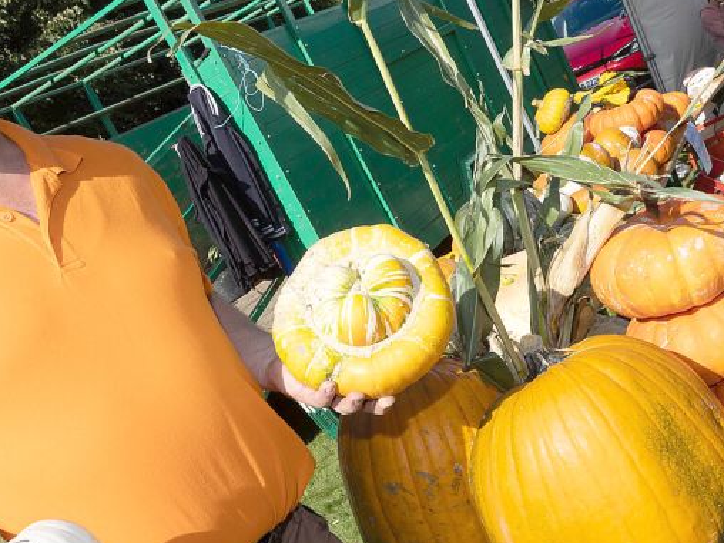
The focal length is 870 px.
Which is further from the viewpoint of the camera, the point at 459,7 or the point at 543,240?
the point at 459,7

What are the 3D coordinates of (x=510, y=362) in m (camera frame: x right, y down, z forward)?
(0.30, 0.18, 1.73)

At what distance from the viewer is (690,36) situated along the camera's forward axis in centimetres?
803

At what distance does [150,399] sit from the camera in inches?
55.9

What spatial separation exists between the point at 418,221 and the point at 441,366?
5.50m

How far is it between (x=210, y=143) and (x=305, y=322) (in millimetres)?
4175

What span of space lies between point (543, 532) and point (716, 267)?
1.21m

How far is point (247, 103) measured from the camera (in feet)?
17.7

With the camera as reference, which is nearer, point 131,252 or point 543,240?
point 131,252

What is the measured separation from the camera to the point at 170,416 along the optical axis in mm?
1426

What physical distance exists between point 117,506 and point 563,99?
5.70 metres

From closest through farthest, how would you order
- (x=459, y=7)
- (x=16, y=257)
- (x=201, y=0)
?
(x=16, y=257) → (x=201, y=0) → (x=459, y=7)

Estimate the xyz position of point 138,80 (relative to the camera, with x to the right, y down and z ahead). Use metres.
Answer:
(-4.49, -3.83, 17.76)

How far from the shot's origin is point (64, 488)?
1.36 m

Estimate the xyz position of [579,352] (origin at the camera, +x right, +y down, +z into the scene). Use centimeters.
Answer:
(41, 16, 167)

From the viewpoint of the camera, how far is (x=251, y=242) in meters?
5.63

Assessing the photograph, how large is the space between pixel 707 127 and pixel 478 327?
228 inches

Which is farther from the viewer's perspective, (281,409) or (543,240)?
(281,409)

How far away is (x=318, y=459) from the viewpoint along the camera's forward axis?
5190mm

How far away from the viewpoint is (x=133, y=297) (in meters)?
1.47

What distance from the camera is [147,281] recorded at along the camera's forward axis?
1506 mm

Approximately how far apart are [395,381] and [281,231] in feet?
14.3

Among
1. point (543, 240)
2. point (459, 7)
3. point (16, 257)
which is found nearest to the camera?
point (16, 257)
